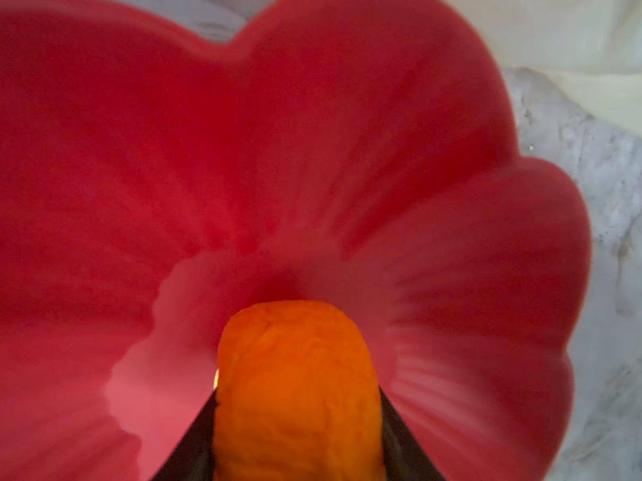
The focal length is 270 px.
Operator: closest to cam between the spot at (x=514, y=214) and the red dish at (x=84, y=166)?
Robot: red dish at (x=84, y=166)
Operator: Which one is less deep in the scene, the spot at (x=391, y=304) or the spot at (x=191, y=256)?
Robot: spot at (x=191, y=256)
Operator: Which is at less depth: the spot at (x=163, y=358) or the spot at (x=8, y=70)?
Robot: spot at (x=8, y=70)
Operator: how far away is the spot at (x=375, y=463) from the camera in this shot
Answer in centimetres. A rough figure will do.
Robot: 7
